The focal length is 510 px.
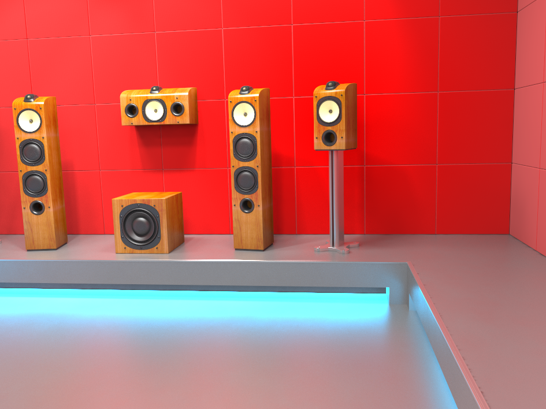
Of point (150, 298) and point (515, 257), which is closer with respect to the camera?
point (515, 257)

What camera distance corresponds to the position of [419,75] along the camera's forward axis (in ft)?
11.6

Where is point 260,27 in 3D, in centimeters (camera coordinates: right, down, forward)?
(-9, -125, 362)

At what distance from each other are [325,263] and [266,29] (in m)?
1.73

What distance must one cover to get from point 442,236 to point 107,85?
8.78 ft

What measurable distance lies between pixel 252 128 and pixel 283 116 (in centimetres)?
56

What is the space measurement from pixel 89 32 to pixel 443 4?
99.5 inches

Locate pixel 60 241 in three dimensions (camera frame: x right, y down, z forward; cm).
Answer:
(-148, 26, 356)

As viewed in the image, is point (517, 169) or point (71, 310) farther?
point (517, 169)

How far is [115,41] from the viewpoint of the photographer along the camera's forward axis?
376cm

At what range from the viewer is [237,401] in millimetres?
1951

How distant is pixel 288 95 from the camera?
12.0ft

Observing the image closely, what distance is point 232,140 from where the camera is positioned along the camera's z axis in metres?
3.24

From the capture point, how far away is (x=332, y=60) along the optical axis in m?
3.59

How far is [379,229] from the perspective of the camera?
3.71 m

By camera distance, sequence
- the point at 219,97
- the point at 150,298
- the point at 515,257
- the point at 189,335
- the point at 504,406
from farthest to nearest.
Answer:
the point at 219,97 > the point at 150,298 > the point at 515,257 > the point at 189,335 > the point at 504,406

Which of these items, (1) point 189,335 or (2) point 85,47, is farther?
(2) point 85,47

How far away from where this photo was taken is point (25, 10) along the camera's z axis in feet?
12.5

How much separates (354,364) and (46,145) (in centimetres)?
244

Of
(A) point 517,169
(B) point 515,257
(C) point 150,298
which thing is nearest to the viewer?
(B) point 515,257

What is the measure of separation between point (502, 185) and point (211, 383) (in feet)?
8.25

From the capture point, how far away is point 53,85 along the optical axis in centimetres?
387

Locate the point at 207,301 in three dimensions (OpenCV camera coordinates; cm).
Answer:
(-40, 59, 311)
